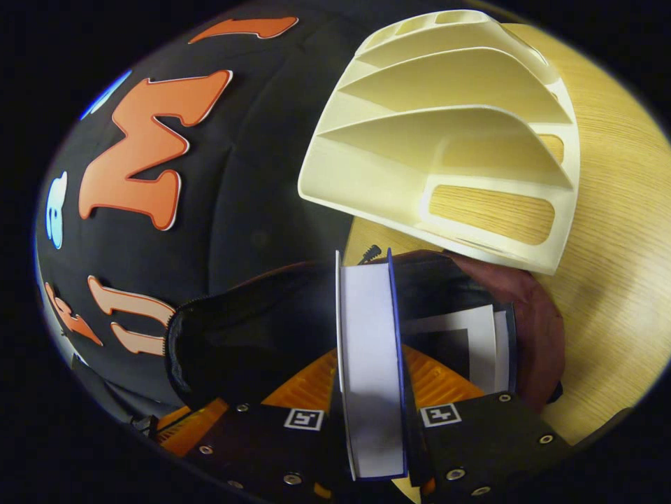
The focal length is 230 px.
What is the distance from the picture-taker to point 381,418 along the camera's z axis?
0.285ft

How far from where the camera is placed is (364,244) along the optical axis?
49.1 cm

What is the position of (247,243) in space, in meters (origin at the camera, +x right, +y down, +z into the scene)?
(-0.182, -0.019, 0.437)

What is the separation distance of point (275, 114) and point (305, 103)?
7.1 cm

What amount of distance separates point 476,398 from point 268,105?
55.0 centimetres

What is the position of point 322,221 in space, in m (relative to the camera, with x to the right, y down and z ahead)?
(-0.030, -0.077, 0.495)

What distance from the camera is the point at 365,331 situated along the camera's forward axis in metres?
0.119

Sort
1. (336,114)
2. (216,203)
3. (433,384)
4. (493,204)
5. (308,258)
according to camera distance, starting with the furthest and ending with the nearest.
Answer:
1. (308,258)
2. (216,203)
3. (336,114)
4. (493,204)
5. (433,384)

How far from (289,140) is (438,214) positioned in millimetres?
338

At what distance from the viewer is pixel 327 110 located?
0.242 metres

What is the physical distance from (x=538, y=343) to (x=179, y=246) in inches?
22.13

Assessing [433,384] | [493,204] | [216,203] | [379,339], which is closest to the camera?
[433,384]

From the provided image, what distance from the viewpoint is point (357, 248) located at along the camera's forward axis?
1.672 feet

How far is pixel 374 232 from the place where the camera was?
1.553 feet

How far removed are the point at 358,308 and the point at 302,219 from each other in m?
0.374

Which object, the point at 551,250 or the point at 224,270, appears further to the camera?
the point at 224,270

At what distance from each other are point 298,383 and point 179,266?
43.5 cm

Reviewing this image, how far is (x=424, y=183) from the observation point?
0.289 m

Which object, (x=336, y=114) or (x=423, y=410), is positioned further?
(x=336, y=114)

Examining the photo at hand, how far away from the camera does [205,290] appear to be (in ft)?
1.398

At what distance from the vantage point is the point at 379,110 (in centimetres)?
25.6

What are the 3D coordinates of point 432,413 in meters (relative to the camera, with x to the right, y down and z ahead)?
(0.034, 0.069, 0.057)

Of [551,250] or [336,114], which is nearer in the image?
[551,250]
